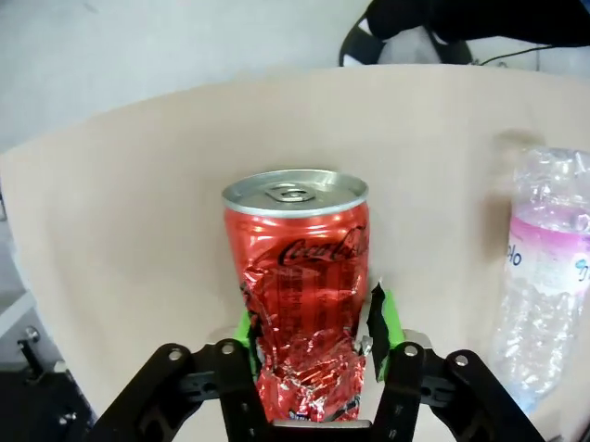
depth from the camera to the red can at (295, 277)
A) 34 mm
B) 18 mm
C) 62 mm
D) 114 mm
D
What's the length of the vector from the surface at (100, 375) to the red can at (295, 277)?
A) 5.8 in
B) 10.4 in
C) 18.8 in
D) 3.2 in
A
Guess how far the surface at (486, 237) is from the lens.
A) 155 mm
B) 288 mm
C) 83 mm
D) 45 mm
A
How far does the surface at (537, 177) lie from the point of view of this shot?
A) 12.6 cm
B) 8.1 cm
A
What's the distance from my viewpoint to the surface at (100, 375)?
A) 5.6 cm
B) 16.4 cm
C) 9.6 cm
B
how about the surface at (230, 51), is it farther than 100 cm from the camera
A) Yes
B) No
B
